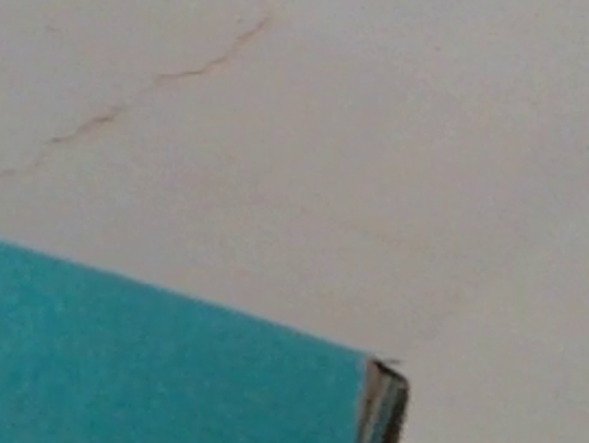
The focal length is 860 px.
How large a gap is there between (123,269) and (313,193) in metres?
0.046

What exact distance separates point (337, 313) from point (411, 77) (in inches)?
2.44

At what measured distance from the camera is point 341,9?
0.214 m

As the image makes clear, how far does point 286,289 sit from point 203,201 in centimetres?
2.7

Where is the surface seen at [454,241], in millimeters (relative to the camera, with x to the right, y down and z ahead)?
(35, 5, 196)

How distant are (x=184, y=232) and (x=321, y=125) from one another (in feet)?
0.136

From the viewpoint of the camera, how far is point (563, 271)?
19.8cm

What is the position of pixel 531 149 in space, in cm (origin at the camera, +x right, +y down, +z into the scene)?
(5.5, -1.6, 20.9)

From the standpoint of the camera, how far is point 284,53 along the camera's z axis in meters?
0.207

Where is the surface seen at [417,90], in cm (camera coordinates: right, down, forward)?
(2.9, -3.1, 20.9)

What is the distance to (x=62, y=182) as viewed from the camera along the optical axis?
18.5cm

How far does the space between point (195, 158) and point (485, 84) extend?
2.88 inches

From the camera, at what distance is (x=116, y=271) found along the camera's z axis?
0.590 feet

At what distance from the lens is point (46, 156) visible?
187mm

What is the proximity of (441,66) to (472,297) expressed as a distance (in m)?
0.058

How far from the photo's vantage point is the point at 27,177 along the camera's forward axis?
0.184 m

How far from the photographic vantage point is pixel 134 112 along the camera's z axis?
0.194m

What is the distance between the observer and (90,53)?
198 mm
